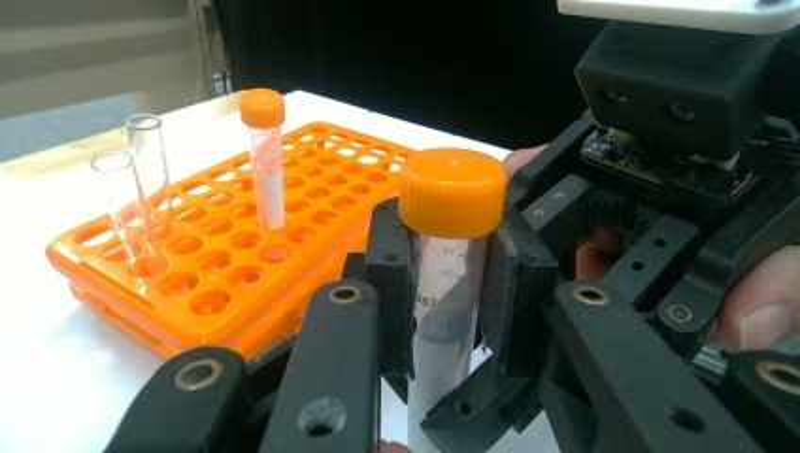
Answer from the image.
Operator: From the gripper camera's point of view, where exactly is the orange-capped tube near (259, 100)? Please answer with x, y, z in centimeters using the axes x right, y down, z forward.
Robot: [-6.6, -5.9, 19.3]
